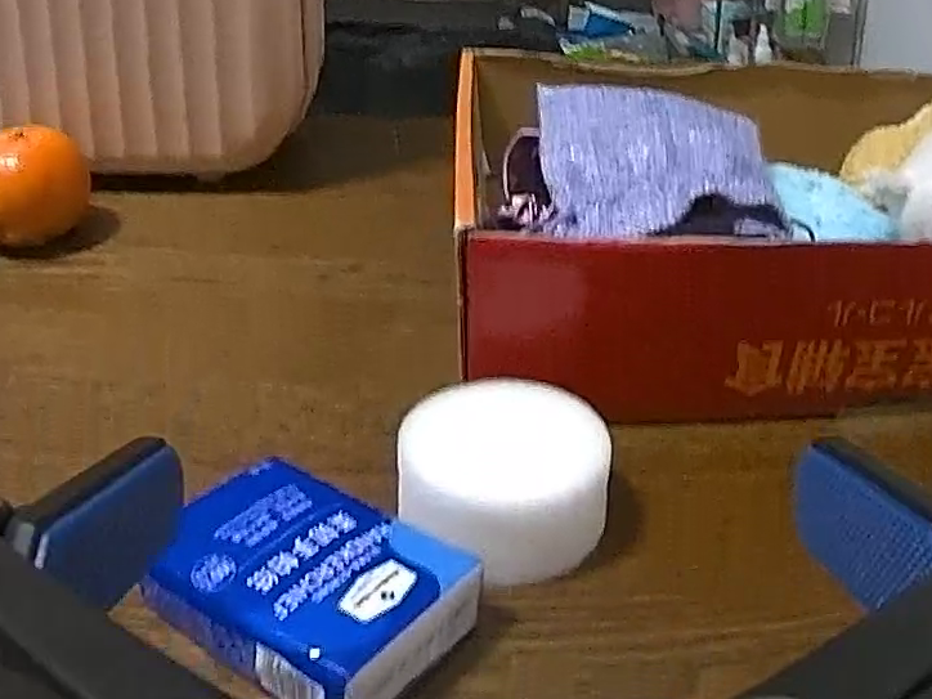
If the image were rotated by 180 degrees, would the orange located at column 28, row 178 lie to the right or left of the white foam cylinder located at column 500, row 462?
right

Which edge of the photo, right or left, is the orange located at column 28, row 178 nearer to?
left

